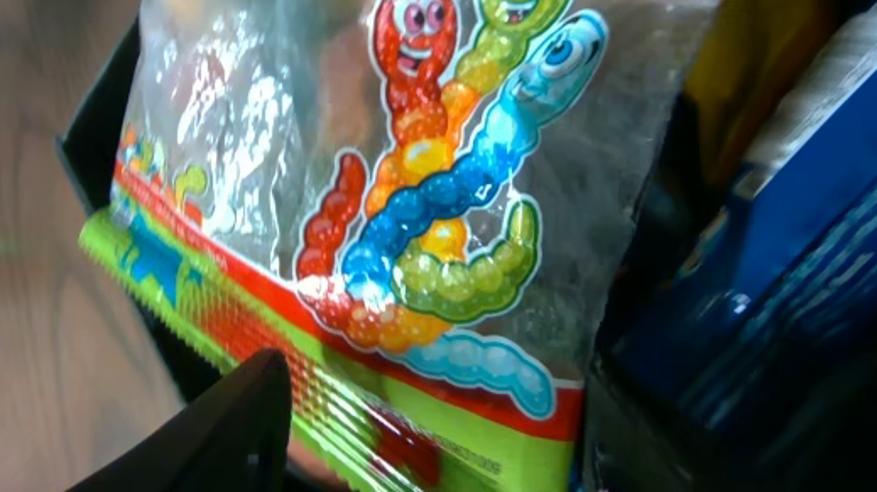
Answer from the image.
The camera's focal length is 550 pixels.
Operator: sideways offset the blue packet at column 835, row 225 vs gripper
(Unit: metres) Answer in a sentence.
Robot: The horizontal offset in the image from the tool tip to the blue packet at column 835, row 225 is 0.075 m right.
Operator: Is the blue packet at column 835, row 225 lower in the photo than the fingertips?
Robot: No.
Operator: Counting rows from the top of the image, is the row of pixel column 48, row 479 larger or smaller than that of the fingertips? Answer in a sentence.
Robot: The row number is larger for pixel column 48, row 479.
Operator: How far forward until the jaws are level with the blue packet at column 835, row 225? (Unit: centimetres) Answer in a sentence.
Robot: Moving straight along its axis, the tool tip reaches the level of the blue packet at column 835, row 225 after 1.6 cm.
